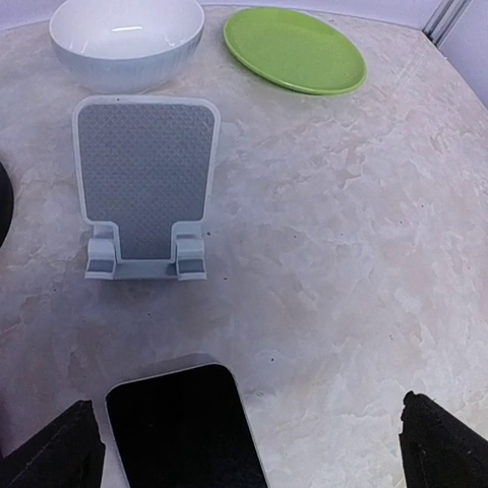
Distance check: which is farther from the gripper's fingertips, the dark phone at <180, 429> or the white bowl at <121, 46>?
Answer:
the white bowl
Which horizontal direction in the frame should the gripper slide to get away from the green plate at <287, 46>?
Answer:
left
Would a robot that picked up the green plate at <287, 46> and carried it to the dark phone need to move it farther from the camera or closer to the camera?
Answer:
closer
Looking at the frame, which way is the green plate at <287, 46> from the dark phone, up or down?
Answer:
up
